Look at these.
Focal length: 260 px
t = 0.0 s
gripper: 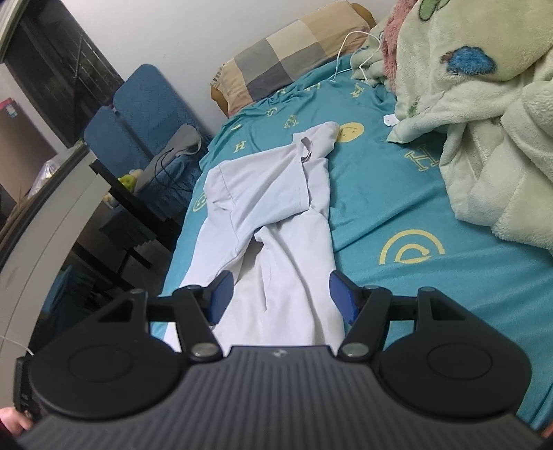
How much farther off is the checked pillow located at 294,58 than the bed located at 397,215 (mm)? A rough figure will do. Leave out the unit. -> 559
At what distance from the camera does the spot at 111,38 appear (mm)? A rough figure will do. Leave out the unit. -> 953
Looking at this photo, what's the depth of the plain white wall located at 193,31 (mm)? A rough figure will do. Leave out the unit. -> 997
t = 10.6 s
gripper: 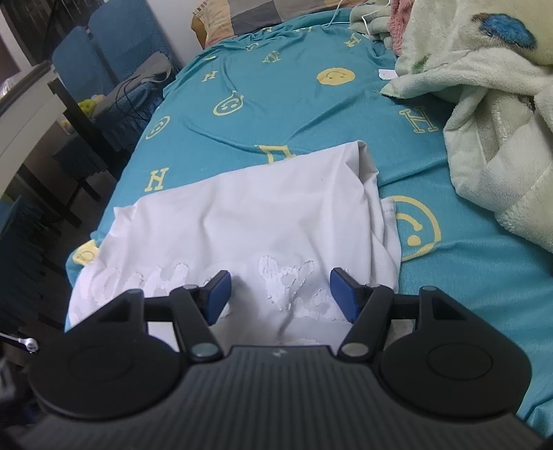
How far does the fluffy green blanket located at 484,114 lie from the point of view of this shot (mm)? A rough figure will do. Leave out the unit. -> 184
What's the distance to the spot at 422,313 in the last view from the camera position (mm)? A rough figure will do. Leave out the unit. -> 69
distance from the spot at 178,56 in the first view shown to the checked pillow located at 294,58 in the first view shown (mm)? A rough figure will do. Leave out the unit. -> 677
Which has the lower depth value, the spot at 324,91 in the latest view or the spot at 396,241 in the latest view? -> spot at 396,241 in the latest view
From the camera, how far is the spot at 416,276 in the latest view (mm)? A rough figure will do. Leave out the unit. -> 173
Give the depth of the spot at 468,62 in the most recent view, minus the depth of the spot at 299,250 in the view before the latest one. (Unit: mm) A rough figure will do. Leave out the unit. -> -142
